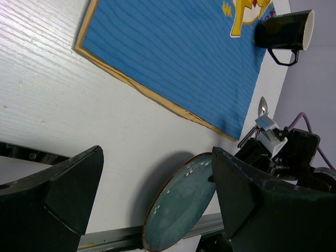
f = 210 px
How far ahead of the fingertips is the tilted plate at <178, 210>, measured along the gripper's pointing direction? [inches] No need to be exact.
That'd be 2 in.
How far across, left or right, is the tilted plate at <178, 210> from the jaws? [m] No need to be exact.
0.03 m right, approximately.
